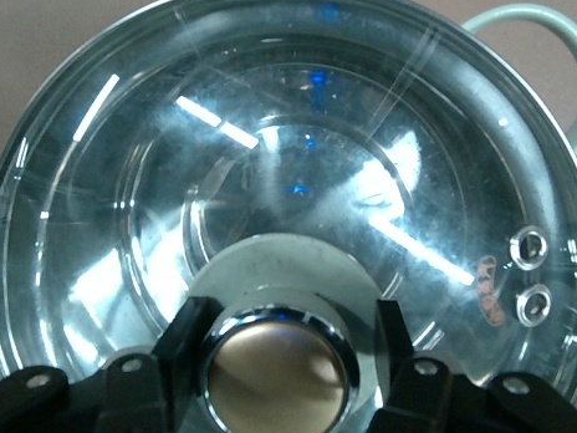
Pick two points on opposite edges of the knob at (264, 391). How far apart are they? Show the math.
Physical size ≈ 3.6 cm
Endpoints: (218, 419), (334, 350)
Apparent size = sqrt((334 - 218)^2 + (419 - 350)^2) = 135 px
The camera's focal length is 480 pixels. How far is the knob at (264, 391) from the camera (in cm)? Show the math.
Depth = focal length * physical size / apparent size = 480 * 3.6 / 135 = 12.8 cm
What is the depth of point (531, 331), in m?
0.181
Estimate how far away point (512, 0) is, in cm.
30.0
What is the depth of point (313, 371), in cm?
12.7
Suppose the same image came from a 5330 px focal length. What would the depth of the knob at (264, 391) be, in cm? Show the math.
Depth = focal length * physical size / apparent size = 5330 * 3.6 / 135 = 142.1 cm
